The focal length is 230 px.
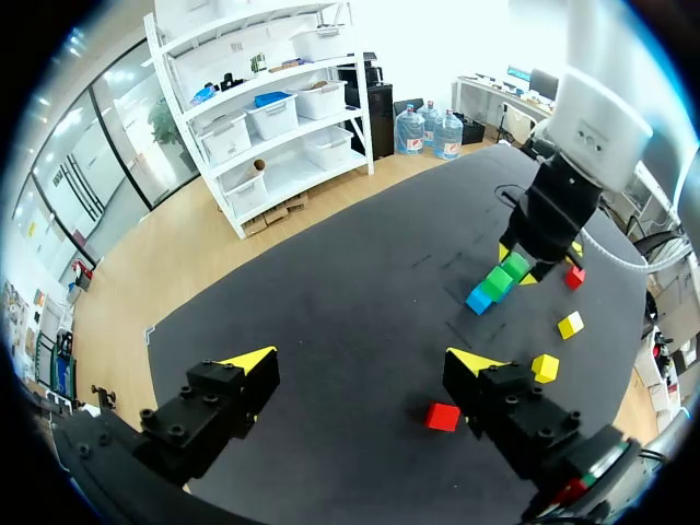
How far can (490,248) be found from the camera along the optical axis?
1.178ft

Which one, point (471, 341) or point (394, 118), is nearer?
point (471, 341)

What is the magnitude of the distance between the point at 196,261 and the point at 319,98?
139.6 centimetres

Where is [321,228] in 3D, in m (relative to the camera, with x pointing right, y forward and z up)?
(-0.072, 0.416, 0.073)

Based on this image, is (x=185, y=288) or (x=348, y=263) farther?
(x=185, y=288)

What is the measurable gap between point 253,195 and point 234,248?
391 millimetres

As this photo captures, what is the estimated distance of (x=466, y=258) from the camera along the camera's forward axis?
1.155 feet

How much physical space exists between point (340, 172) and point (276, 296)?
143.3 centimetres

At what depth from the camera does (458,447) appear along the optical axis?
7.66 inches

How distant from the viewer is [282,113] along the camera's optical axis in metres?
1.048

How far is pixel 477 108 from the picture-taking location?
2.170 m

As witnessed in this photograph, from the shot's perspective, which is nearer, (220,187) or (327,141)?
(220,187)

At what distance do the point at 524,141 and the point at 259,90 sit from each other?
2141 millimetres

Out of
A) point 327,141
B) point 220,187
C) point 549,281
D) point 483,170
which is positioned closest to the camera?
point 549,281

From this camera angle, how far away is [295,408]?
243 mm

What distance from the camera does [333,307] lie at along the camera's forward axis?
1.064ft

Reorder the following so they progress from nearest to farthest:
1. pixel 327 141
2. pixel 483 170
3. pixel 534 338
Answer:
pixel 534 338, pixel 483 170, pixel 327 141

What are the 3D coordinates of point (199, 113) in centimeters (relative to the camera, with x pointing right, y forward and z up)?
(-84.6, 78.0, 81.2)

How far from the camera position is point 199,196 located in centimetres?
191.5

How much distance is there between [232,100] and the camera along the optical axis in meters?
1.078

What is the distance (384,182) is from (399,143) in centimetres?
52.4

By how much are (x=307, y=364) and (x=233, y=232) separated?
1.561 meters

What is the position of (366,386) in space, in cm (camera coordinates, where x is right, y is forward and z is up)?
(0.8, 25.7, -14.7)
